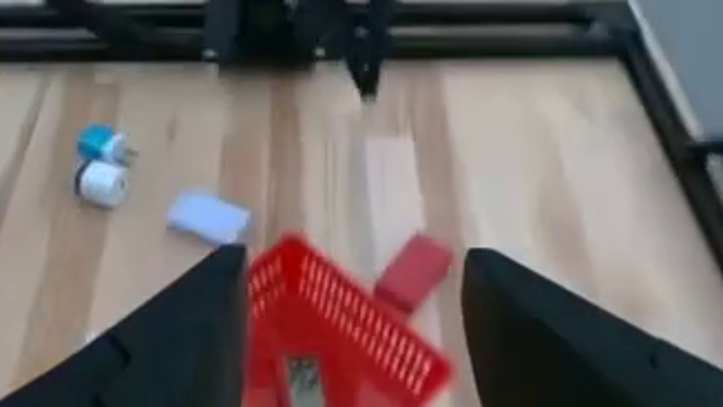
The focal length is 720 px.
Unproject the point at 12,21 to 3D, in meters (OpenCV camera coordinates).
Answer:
(-0.371, -0.193, 0.718)

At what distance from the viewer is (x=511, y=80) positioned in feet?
2.409

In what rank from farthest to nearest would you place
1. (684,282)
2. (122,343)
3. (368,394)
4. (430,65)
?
(430,65), (684,282), (368,394), (122,343)

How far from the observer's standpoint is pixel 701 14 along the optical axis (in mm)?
2256

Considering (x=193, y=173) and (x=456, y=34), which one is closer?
(x=193, y=173)

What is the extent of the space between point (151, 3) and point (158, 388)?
0.747m

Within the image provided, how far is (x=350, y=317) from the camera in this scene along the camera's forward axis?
1.723 ft

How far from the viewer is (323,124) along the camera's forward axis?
0.678 m

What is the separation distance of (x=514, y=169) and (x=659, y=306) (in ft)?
0.534

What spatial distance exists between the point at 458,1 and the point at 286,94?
0.752ft

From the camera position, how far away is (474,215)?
625 mm

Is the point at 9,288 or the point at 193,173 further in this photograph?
the point at 193,173

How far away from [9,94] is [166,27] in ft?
0.561

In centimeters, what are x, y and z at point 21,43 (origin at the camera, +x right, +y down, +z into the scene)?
(-35.2, -16.5, 70.1)

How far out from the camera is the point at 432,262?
57.8 cm

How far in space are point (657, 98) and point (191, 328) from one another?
71.3 cm

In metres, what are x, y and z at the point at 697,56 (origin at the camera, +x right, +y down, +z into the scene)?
(0.952, -0.424, 2.128)

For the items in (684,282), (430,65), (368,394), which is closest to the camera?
(368,394)

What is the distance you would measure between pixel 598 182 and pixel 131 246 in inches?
16.02

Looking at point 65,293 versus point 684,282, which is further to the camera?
point 684,282

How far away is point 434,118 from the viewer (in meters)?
0.694

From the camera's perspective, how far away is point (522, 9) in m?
0.776

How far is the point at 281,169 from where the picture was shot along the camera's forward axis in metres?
0.642
